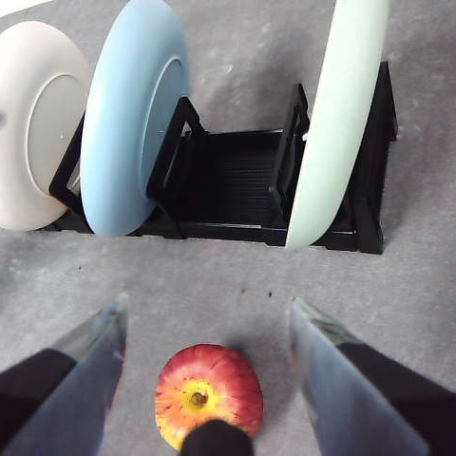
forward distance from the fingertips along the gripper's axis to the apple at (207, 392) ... 10.1cm
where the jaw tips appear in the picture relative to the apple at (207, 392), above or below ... Above
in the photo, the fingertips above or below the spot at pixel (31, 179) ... Below
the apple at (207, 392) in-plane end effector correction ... Left 0.1cm and down 12.5cm
